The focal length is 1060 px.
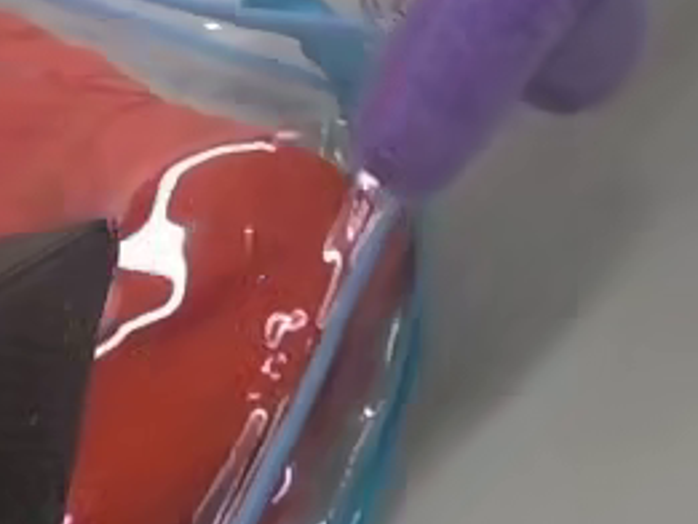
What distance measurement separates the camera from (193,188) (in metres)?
0.223

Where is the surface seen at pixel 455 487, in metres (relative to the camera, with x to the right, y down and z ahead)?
(0.021, 0.045, 0.210)

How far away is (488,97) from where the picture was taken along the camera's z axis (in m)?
0.170

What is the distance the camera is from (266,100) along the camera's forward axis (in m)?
0.255

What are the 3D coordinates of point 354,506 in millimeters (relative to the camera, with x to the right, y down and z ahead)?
(1, 47, 206)

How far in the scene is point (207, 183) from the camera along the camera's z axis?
224 mm

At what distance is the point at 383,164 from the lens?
0.565 ft

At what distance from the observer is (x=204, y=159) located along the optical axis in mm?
228

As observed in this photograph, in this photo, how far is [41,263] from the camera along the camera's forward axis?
0.085m

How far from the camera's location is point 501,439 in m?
0.215

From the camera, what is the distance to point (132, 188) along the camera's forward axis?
0.738 ft
